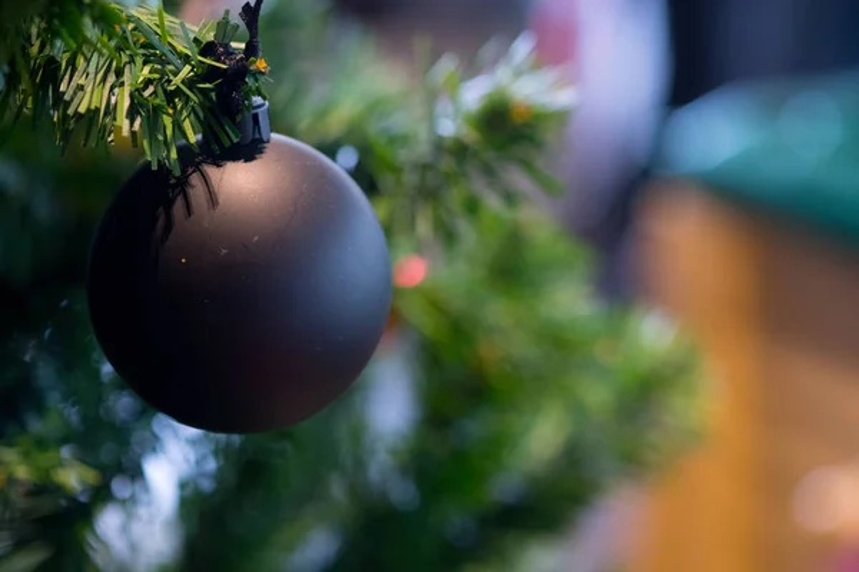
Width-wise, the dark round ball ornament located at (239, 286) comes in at 0.065 m.
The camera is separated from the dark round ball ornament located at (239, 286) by 0.276 m.
